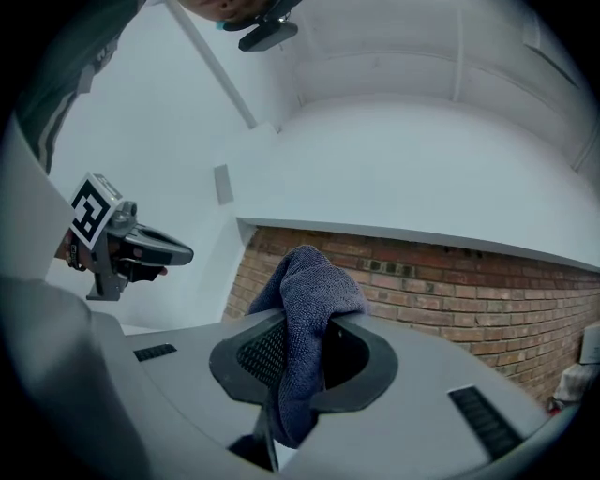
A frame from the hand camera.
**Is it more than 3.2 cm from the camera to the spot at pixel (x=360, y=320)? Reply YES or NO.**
YES.

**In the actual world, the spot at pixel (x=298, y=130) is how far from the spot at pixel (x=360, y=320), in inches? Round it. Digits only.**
54

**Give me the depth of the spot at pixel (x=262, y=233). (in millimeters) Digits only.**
852

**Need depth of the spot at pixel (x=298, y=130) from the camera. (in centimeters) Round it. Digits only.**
104

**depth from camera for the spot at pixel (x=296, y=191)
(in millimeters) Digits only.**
692

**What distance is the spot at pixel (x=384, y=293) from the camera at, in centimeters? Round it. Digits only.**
48

